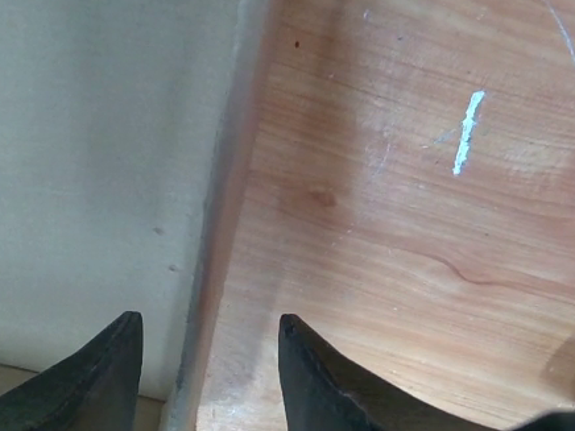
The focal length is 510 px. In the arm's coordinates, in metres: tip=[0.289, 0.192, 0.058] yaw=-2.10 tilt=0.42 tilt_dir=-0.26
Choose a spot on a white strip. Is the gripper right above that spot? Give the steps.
White strip: pixel (468, 124)
Spot straight below the gripper: (210, 258)
Error right in the image ≈ 0.079 m
Error up in the image ≈ 0.051 m
Image right, in the arm's axes = (cos(yaw), sin(yaw)) = (cos(-2.10), sin(-2.10)) = (-0.505, -0.863)
Image up, in the arm's axes = (-sin(yaw), cos(yaw)) = (0.863, -0.505)
Move = error right × image right + error up × image up = 0.079 × (-0.505, -0.863) + 0.051 × (0.863, -0.505) = (0.004, -0.094) m
New position = tip + move = (0.289, 0.192) + (0.004, -0.094) = (0.293, 0.098) m
Length of the move = √(0.004² + (-0.094)²) = 0.094 m
Lined up (within 0.02 m)? 0.094 ≥ 0.02, so no
